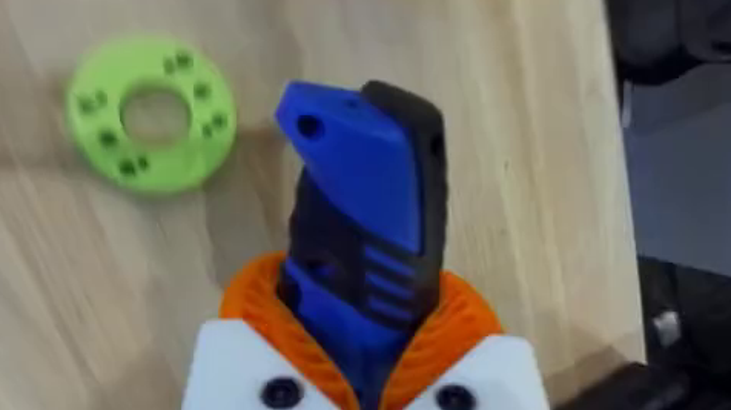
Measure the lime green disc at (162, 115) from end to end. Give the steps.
Actual span ≈ 8.8 cm
Edge pixels: (66, 115), (235, 115)
Apparent span = 235 − 66 = 169 px
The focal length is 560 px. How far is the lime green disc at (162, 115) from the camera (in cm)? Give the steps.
Distance = focal length × actual span / apparent span = 560 × 8.8 / 169 = 29.2 cm
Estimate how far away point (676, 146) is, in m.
1.274
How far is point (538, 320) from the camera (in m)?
0.484
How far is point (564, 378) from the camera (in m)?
0.512
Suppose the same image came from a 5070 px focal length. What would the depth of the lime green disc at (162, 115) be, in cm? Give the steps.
Distance = focal length × actual span / apparent span = 5070 × 8.8 / 169 = 264.0 cm
